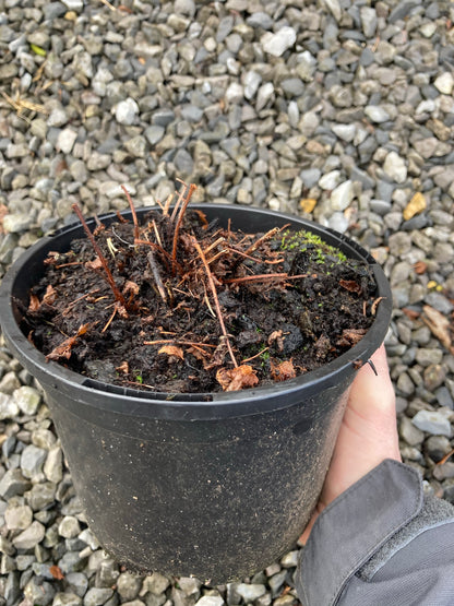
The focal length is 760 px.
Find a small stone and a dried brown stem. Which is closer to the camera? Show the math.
Small stone: pixel (54, 465), depth: about 51.6 cm
Dried brown stem: pixel (215, 298), depth: about 36.5 cm
Depths: 36.5 < 51.6
Closer: dried brown stem
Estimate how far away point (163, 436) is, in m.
0.341
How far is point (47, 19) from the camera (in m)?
0.668
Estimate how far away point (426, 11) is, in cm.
66.6
